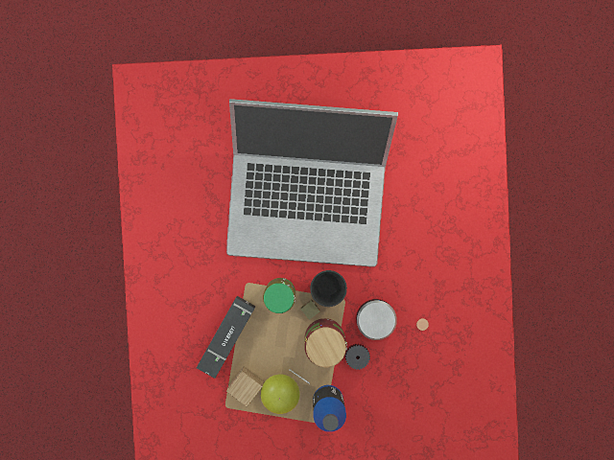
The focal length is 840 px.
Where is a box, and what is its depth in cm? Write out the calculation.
Position in the image: (225, 336)
Edges: (205, 373), (246, 301)
Size in pixels = √((246 - 205)² + (373 - 301)²) = 83 px
Physical size ≈ 17.6 cm
Distance = focal length × physical size / size in pixels = 840 × 17.6 / 83 = 178.1 cm
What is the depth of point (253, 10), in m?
2.462
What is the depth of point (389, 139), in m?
1.688
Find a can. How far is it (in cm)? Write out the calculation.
Position in the image: (376, 319)
Edges: (362, 305), (391, 334)
Size in pixels = √((391 - 362)² + (334 - 305)²) = 41 px
Physical size ≈ 8.8 cm
Distance = focal length × physical size / size in pixels = 840 × 8.8 / 41 = 180.3 cm
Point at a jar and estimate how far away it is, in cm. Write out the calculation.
Position in the image: (279, 295)
Edges: (279, 278), (279, 312)
Size in pixels = 312 - 278 = 34 px
Physical size ≈ 7.1 cm
Distance = focal length × physical size / size in pixels = 840 × 7.1 / 34 = 175.4 cm
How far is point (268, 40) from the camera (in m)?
2.465
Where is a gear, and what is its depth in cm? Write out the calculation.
Position in the image: (359, 360)
Edges: (351, 345), (362, 367)
Size in pixels = √((362 - 351)² + (367 - 345)²) = 25 px
Physical size ≈ 5.3 cm
Distance = focal length × physical size / size in pixels = 840 × 5.3 / 25 = 178.1 cm
